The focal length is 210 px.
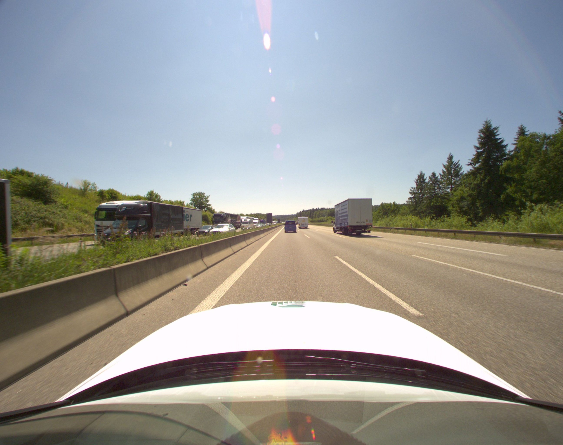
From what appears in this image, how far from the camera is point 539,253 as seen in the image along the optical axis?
981 cm

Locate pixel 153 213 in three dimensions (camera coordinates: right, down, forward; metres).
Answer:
(-10.31, -0.62, 16.49)

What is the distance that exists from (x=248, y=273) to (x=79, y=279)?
398cm

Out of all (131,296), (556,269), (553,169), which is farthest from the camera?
(553,169)

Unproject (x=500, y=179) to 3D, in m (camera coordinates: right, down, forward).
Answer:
(48.10, -9.11, 46.99)

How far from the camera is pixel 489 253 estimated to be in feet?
31.9

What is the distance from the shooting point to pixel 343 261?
27.1 feet

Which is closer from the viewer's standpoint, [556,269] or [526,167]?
[556,269]

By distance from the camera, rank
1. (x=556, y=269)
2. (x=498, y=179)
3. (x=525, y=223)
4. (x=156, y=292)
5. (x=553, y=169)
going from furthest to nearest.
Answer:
(x=498, y=179), (x=553, y=169), (x=525, y=223), (x=556, y=269), (x=156, y=292)

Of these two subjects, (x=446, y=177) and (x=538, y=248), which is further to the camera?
(x=446, y=177)

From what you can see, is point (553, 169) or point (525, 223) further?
point (553, 169)

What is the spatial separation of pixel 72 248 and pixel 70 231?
0.97 feet

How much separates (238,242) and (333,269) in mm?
6788

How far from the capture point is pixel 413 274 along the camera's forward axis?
19.5ft

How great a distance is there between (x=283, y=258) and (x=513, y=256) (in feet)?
32.4

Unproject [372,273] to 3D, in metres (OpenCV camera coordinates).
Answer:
(2.58, 1.52, 6.22)

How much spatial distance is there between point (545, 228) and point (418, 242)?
9.40m

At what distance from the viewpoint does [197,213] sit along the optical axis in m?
33.3

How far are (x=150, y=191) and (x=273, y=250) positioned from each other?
135 feet

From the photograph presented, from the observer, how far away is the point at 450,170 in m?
69.6

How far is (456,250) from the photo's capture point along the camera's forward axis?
1105 centimetres

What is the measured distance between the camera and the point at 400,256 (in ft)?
30.3

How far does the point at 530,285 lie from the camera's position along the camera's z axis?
4.94 meters
